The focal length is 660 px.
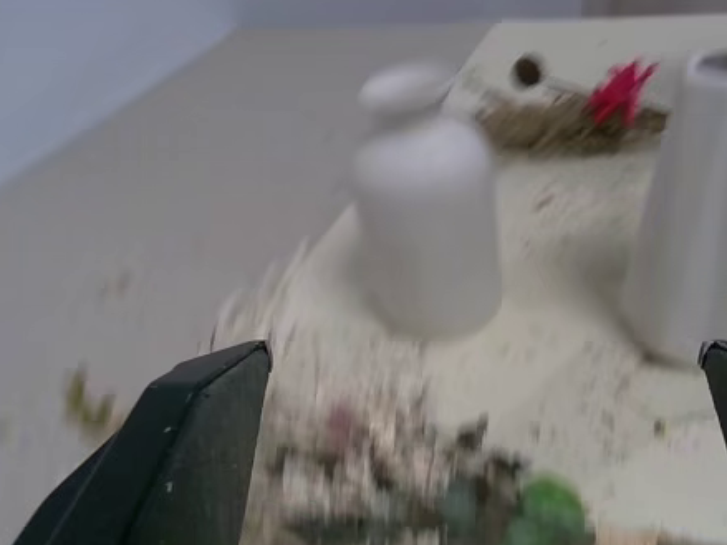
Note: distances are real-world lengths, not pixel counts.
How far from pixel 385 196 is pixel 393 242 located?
2.6 centimetres

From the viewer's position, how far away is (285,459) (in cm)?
23.9

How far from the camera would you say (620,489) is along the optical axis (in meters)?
0.265

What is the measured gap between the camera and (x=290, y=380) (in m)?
0.368

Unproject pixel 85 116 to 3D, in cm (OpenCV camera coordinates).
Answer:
(-31.4, -17.6, 78.0)

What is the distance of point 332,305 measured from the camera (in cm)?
41.4

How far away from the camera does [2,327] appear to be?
0.471m

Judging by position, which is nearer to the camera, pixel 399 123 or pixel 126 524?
pixel 126 524

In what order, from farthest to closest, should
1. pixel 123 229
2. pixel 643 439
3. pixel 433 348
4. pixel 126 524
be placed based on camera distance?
pixel 123 229 → pixel 433 348 → pixel 643 439 → pixel 126 524

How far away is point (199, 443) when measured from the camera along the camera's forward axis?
76 millimetres

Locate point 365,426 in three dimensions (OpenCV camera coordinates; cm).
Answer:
(0.1, 5.7, 24.0)

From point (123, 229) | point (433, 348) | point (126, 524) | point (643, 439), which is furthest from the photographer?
point (123, 229)

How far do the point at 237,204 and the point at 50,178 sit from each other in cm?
24.4

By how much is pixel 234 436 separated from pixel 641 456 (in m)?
0.243

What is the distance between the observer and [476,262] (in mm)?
343

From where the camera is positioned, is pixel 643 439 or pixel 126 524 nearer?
pixel 126 524

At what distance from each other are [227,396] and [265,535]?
0.157m

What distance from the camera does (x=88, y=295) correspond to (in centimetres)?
48.2

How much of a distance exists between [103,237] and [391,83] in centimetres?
32.2

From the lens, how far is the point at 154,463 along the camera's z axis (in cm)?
6.8

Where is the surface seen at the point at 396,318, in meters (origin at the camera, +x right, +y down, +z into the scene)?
(0.019, 0.026, 0.367)

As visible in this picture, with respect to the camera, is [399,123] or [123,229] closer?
[399,123]

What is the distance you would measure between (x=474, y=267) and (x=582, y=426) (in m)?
0.100
